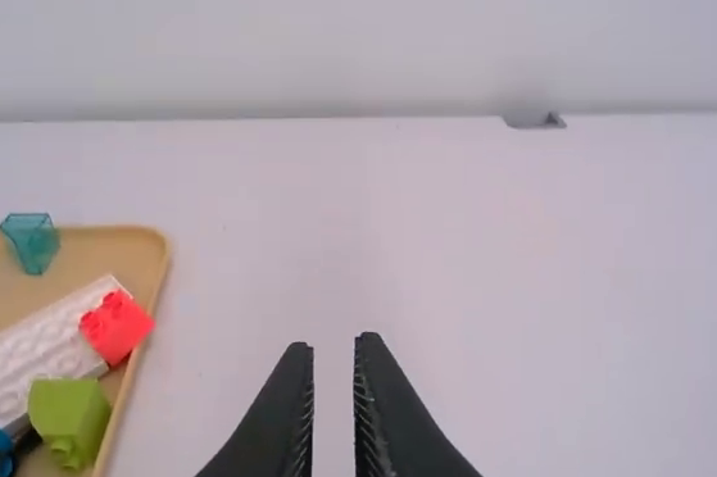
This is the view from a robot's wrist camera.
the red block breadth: 0.035 m
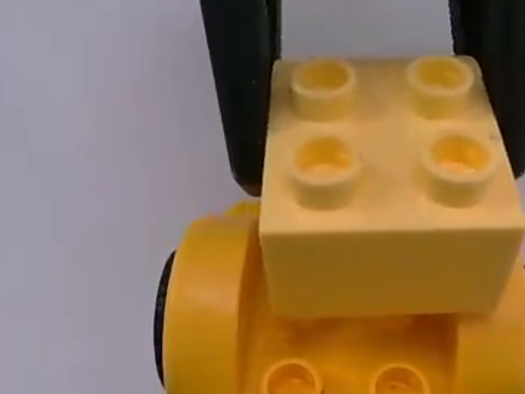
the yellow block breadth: 0.031 m
